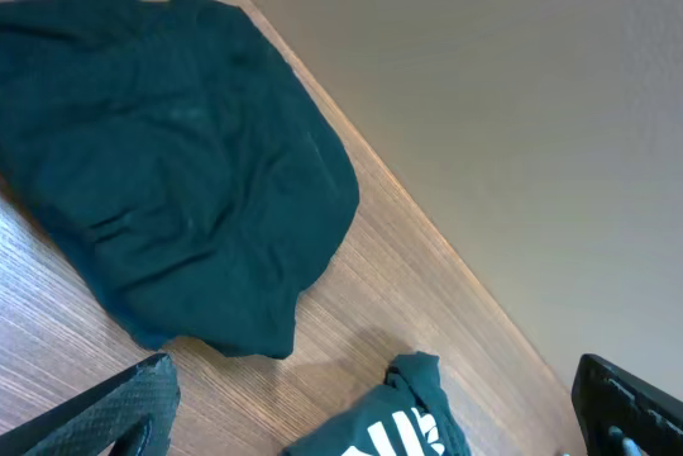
To face the garment seen at (154, 134) head-on, the hand should translate 17 centimeters to the left and 0 centimeters up.
In camera coordinates, the garment seen at (154, 134) has a depth of 30 centimeters.
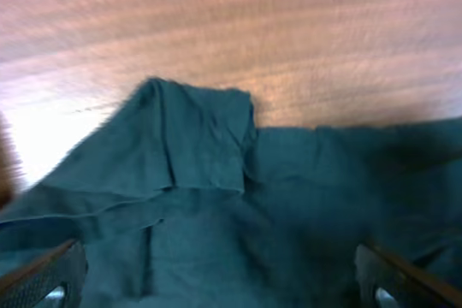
In camera coordinates, the garment seen at (220, 210) has a depth of 20 centimeters.
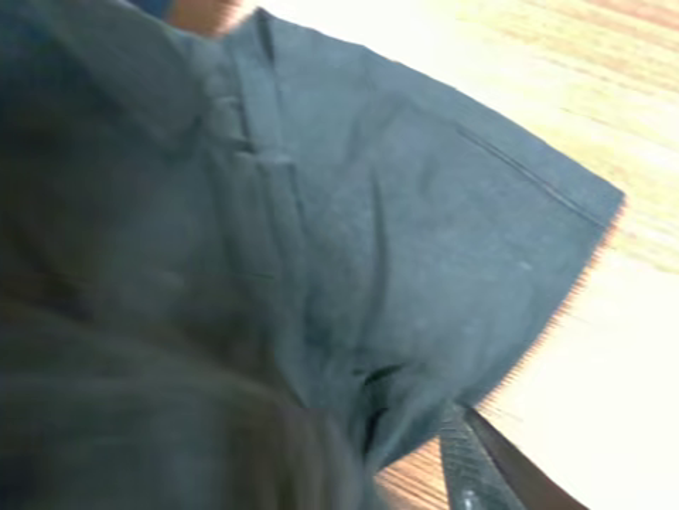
In camera coordinates, the garment seen at (238, 206) has a depth of 26 centimeters.
